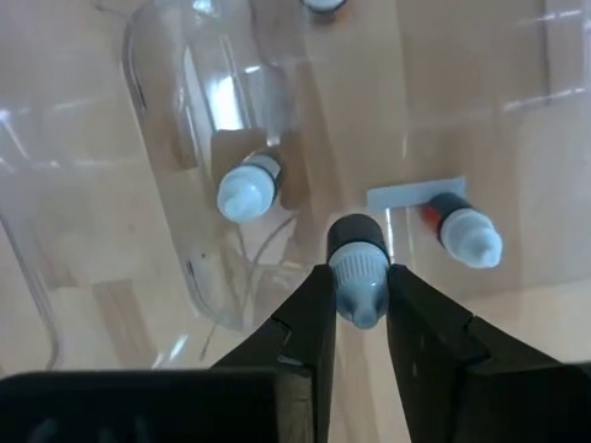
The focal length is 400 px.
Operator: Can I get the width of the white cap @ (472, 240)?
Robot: 2.3 cm
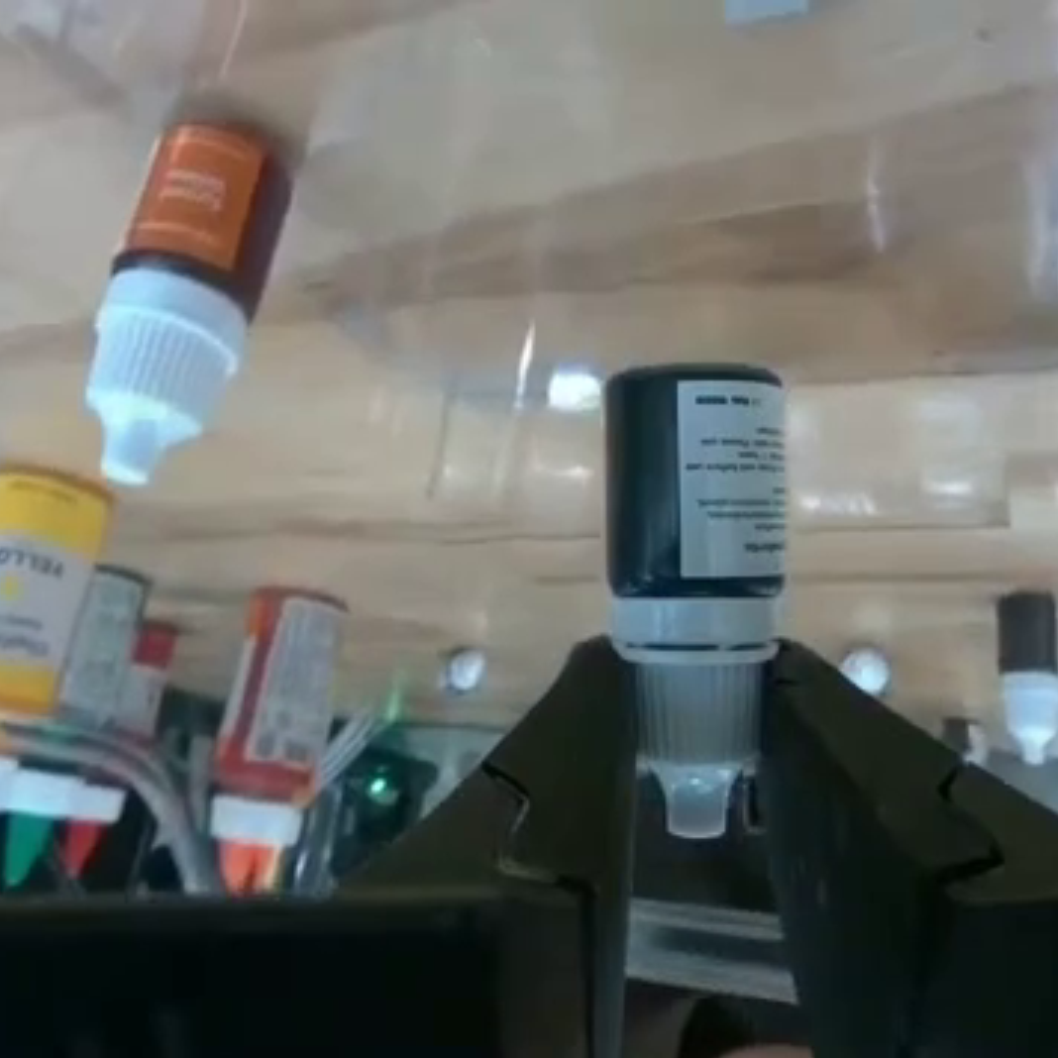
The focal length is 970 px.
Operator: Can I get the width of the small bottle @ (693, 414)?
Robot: 1.6 cm
